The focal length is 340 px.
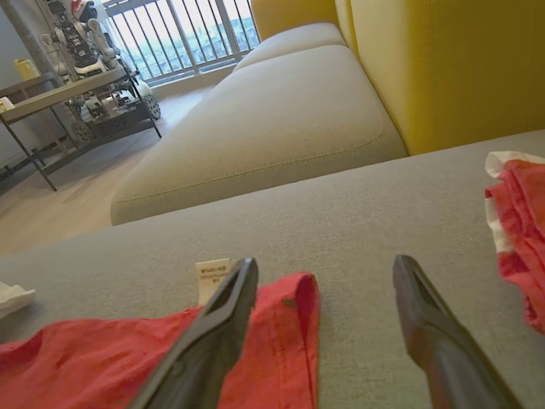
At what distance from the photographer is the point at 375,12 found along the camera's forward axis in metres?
0.64

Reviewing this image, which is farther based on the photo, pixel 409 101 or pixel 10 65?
pixel 10 65

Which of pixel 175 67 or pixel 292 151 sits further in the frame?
pixel 175 67

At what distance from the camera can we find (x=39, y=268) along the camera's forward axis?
0.41 metres

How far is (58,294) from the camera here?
345 mm

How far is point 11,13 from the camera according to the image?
2.74 metres

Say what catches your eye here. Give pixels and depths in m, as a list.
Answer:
- yellow backrest [498, 51]: 0.359 m
- white label [211, 276]: 0.253 m
- side table [65, 93]: 1.844 m

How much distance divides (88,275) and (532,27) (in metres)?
0.54

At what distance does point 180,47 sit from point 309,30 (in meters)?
1.90

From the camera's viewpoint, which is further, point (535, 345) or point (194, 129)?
point (194, 129)

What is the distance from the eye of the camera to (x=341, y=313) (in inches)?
8.14

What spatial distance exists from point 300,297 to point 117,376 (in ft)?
0.40

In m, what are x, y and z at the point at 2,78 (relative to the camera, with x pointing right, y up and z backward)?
(-2.014, 0.946, -2.761)

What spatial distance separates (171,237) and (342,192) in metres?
0.18

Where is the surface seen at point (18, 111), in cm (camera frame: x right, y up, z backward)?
(-126.1, 46.6, -184.5)

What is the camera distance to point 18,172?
2.67 m

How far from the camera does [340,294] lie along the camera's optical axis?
220 millimetres

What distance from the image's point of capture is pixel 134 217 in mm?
649
